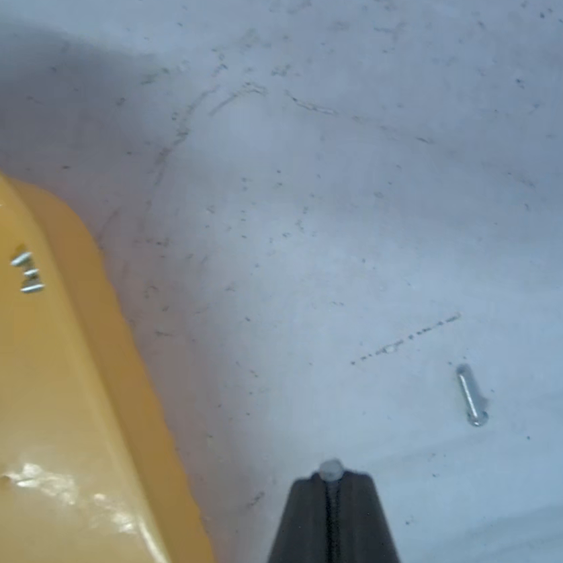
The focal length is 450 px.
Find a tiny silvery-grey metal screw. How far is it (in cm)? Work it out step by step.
Position in the image: (477, 414)
Edge pixels: (462, 365), (480, 425)
Apparent size = √((480 − 462)² + (425 − 365)²) = 63 px
Physical size ≈ 2.8 cm
Distance from the camera = focal length × physical size / apparent size = 450 × 2.8 / 63 = 20.0 cm
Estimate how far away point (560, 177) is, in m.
0.212
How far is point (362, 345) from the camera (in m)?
0.207
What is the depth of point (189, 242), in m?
0.198
